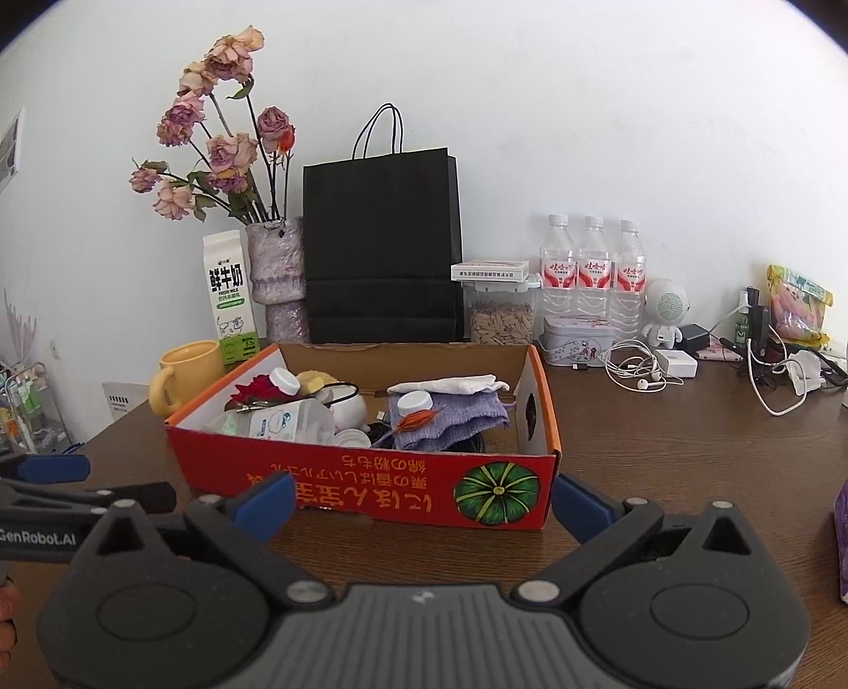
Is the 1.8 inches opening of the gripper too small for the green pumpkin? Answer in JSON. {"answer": true}
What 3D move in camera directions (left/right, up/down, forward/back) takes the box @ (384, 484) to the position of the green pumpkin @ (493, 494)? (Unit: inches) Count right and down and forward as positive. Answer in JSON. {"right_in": 2.9, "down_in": 0.2, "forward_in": -0.5}
